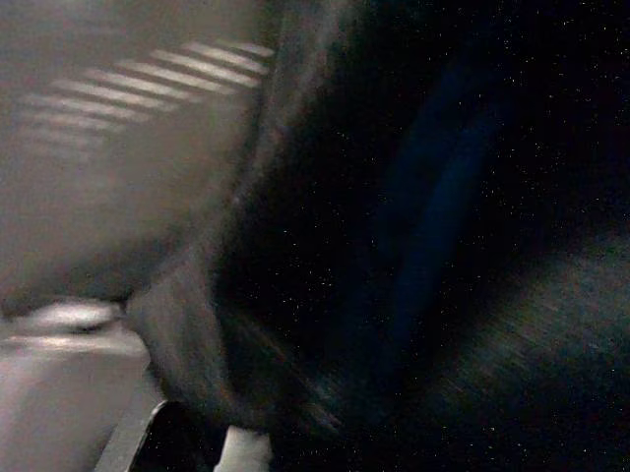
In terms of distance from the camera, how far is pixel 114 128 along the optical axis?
0.942 feet

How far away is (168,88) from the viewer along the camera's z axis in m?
0.292

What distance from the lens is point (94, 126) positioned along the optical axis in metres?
0.282

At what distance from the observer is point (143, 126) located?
0.294 metres

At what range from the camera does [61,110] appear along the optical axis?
0.271m

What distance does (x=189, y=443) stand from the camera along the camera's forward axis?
6.7 centimetres

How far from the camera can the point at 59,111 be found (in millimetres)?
270

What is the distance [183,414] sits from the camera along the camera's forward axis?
6.8 centimetres

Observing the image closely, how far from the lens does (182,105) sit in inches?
11.80
